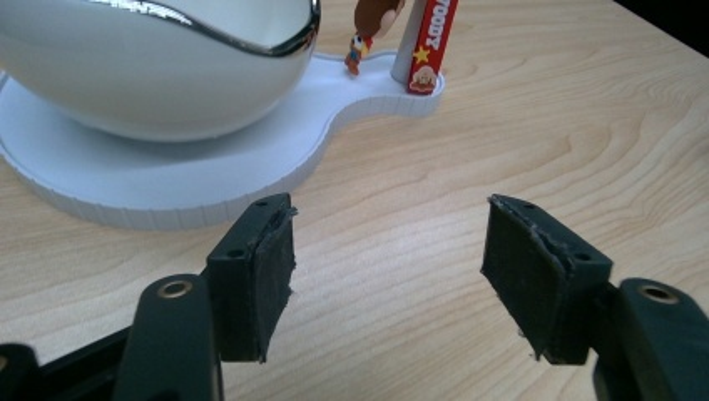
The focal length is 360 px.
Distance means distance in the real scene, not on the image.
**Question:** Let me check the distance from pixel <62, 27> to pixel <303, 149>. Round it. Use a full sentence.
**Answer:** Pixel <303, 149> lies at a distance from pixel <62, 27> of about 11 cm.

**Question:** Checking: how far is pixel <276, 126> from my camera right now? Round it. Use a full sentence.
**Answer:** Pixel <276, 126> appears at a camera distance of 20 cm.

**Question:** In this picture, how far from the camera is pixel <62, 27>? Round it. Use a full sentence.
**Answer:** The distance from the camera to pixel <62, 27> comes out to 11 cm.

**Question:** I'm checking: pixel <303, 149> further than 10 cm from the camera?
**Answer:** Yes.

